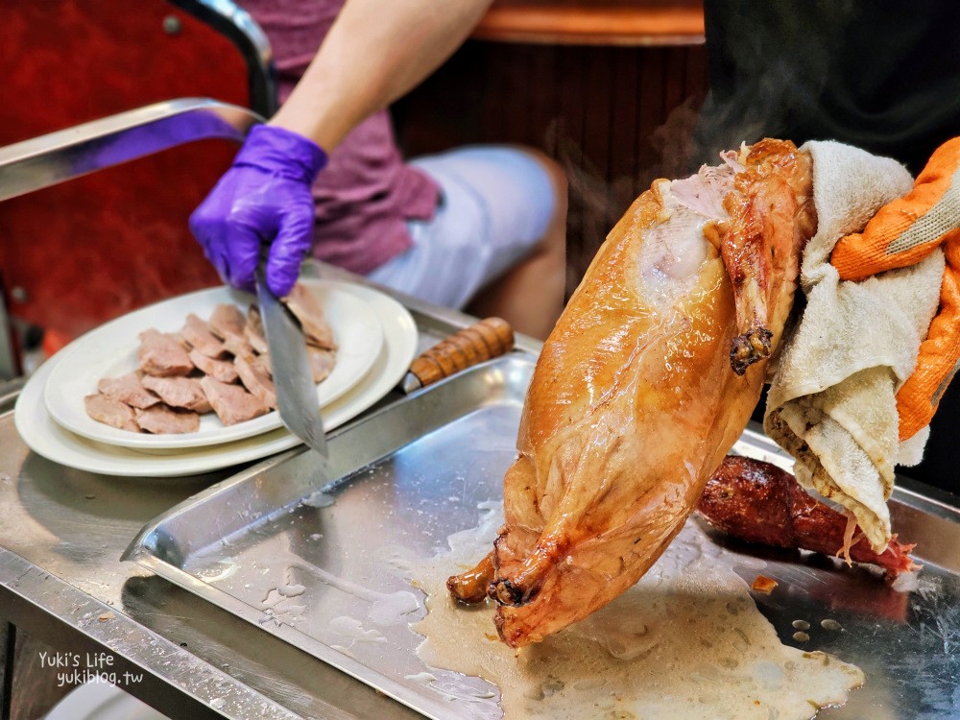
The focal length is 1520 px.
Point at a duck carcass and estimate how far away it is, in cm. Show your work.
Position in the image: (644, 385)
Endpoints: (510, 642), (779, 143)
Span in pixels = sqrt((779 - 510)^2 + (642 - 143)^2) = 567 px
Real span ≈ 33.8 cm
Depth = focal length * real span / span in pixels = 1520 * 33.8 / 567 = 90.6 cm
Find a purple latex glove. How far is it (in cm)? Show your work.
Position in the image: (261, 209)
Endpoints: (236, 286), (288, 131)
Span in pixels = sqrt((288 - 236)^2 + (286 - 131)^2) = 163 px
Real span ≈ 13.7 cm
Depth = focal length * real span / span in pixels = 1520 * 13.7 / 163 = 127.8 cm
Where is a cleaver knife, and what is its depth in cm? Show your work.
Position in the image: (291, 371)
Endpoints: (260, 265), (327, 476)
Span in pixels = sqrt((327 - 260)^2 + (476 - 265)^2) = 221 px
Real span ≈ 16.8 cm
Depth = focal length * real span / span in pixels = 1520 * 16.8 / 221 = 115.5 cm
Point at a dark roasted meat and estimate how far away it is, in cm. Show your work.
Position in the image: (785, 515)
Endpoints: (707, 484), (916, 566)
Span in pixels = sqrt((916 - 707)^2 + (566 - 484)^2) = 225 px
Real span ≈ 15.3 cm
Depth = focal length * real span / span in pixels = 1520 * 15.3 / 225 = 103.4 cm
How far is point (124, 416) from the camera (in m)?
1.13
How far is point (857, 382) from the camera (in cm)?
90.8
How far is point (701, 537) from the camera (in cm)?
106.0
